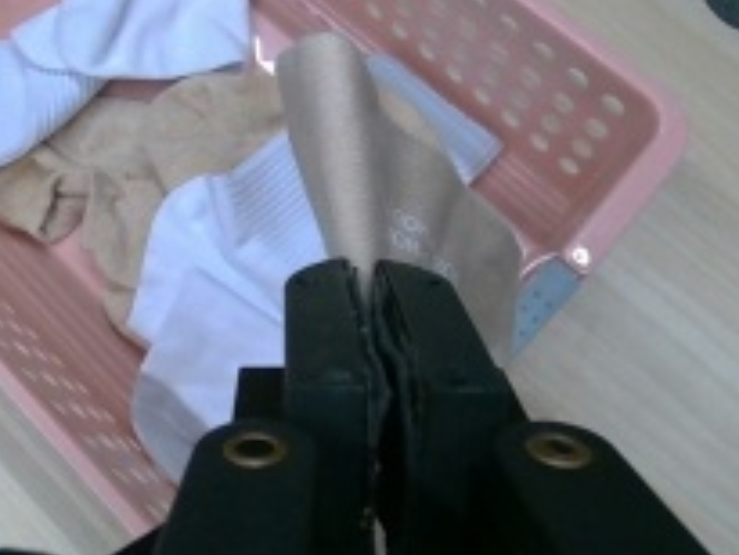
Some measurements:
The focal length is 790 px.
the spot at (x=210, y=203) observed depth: 30.4 cm
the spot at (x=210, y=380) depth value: 29.7 cm
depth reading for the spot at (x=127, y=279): 30.2 cm
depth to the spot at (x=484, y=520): 7.8 cm
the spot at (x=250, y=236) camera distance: 29.8 cm
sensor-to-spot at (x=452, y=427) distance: 7.8 cm
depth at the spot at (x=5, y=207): 31.6 cm
